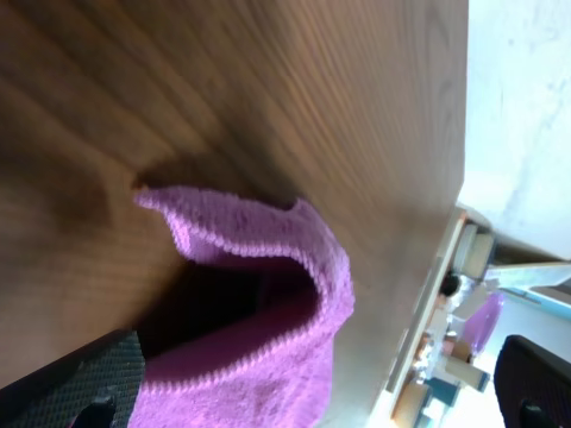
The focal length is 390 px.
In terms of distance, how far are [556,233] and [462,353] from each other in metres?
0.850

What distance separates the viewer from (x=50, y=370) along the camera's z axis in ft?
0.240

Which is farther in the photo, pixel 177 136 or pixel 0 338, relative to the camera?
pixel 177 136

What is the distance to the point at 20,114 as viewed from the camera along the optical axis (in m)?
0.096

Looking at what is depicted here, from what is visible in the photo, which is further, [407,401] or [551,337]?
[551,337]

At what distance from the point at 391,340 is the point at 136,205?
704 millimetres

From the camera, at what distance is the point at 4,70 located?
0.297ft

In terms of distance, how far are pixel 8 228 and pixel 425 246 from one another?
0.690m

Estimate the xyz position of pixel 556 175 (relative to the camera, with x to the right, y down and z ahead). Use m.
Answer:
(0.530, -0.076, 0.711)

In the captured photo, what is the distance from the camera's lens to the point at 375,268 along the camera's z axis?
436 mm

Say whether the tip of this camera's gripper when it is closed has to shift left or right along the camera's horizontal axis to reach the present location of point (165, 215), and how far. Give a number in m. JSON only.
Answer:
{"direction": "left", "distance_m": 0.048}

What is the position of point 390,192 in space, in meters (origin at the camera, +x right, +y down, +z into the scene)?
(0.108, -0.022, 0.387)

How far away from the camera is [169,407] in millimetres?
162

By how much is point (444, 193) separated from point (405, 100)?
1.354ft

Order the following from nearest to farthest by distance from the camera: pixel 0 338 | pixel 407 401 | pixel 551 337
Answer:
pixel 0 338 < pixel 407 401 < pixel 551 337

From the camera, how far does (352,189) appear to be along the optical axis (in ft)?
0.970

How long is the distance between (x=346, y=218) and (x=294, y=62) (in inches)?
5.94

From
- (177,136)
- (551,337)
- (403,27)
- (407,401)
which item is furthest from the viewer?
(551,337)

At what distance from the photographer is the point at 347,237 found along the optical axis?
0.321 meters

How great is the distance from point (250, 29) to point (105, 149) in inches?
2.83

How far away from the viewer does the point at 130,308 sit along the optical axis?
0.145m

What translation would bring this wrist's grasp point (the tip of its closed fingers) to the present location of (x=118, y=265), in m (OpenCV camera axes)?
(-0.063, -0.017, 0.039)

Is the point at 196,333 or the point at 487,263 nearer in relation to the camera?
the point at 196,333

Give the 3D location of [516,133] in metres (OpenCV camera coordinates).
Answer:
(0.400, -0.139, 0.634)

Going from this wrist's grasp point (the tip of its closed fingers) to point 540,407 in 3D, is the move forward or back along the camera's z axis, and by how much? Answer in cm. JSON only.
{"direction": "back", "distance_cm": 2.2}

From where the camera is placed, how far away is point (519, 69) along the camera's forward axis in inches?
19.56

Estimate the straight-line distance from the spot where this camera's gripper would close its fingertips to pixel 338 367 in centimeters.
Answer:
38.6
